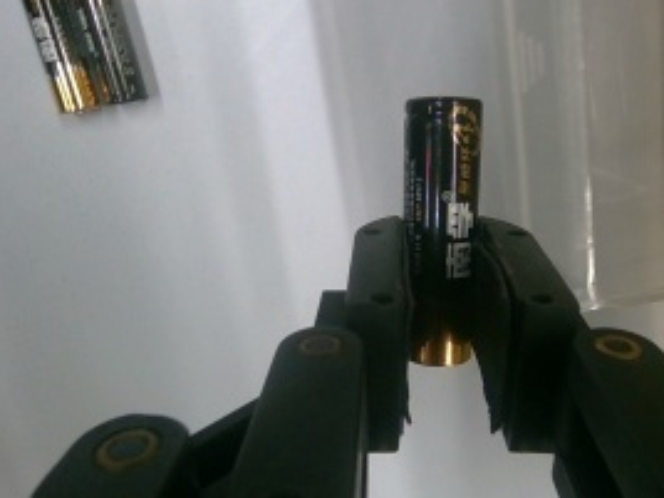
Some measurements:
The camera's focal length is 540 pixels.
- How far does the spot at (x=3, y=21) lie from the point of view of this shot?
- 7.9 inches.
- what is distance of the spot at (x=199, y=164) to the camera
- 8.4 inches.
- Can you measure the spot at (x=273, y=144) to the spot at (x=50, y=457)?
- 6.6 inches.
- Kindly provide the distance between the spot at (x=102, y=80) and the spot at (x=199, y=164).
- 1.7 inches.
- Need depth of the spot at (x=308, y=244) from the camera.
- 8.8 inches.
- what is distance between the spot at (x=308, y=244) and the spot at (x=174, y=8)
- 3.9 inches.
